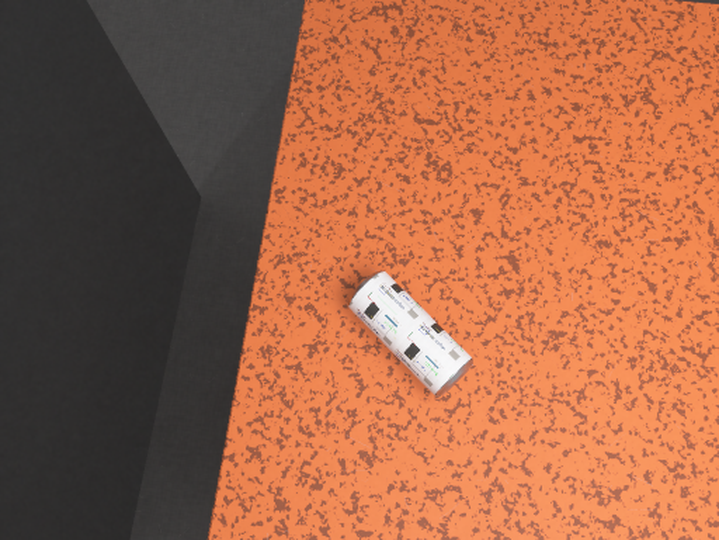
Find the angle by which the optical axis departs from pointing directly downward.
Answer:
About 18°.
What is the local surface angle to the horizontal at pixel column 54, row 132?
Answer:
About 90°.
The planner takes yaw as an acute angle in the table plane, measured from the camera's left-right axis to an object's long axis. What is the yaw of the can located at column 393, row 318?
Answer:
About 47°.
